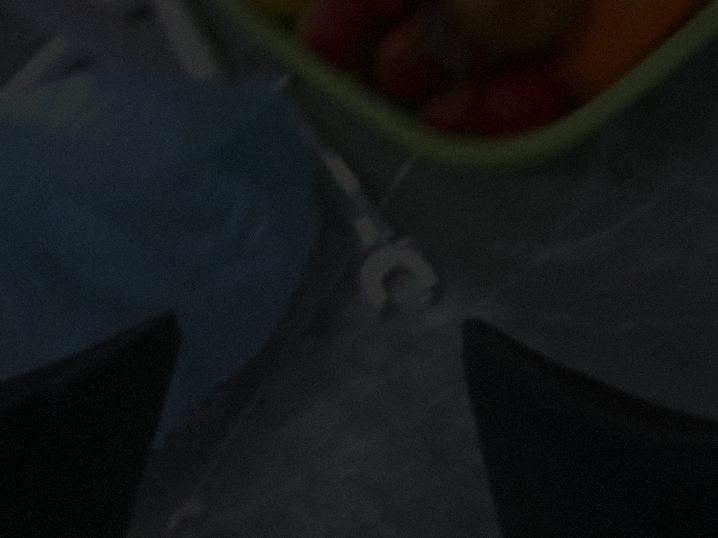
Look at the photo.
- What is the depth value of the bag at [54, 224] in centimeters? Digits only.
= 19.3
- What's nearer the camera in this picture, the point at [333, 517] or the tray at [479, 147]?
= tray at [479, 147]
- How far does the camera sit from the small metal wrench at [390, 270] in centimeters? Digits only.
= 27.8
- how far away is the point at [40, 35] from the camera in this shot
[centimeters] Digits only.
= 45.9
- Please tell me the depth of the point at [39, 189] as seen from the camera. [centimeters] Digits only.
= 19.0
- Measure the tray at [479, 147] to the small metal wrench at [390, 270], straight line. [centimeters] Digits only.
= 10.4
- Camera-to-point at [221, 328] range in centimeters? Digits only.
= 24.1
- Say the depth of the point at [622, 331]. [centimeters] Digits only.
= 23.3
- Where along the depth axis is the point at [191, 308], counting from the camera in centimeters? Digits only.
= 22.7
